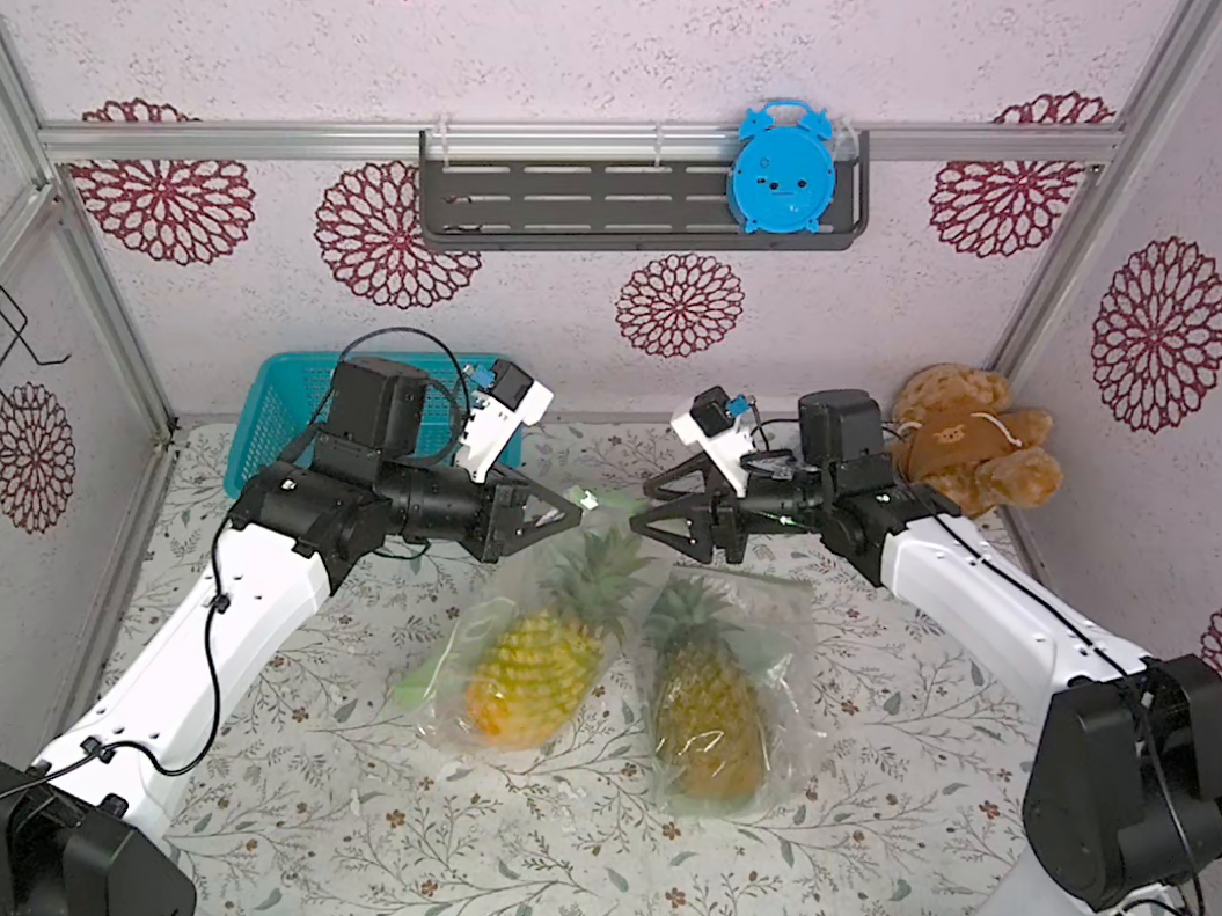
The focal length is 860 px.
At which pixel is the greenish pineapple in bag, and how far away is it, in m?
(710, 690), 0.856 m
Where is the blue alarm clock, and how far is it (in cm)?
(781, 173), 90.4 cm
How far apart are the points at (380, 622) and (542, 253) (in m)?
0.50
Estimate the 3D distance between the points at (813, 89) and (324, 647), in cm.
82.3
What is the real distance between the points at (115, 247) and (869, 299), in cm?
95.9
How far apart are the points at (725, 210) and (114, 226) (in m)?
0.72
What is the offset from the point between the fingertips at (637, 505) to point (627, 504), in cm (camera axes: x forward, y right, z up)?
-2.1, -1.2, 0.1
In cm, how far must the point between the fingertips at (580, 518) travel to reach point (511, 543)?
7.4
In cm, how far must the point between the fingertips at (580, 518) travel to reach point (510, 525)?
9.4
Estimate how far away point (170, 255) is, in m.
1.07
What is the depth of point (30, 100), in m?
0.91
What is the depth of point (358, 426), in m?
0.58
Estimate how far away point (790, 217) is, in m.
0.91
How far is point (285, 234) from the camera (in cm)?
105.4
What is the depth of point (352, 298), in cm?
112.3
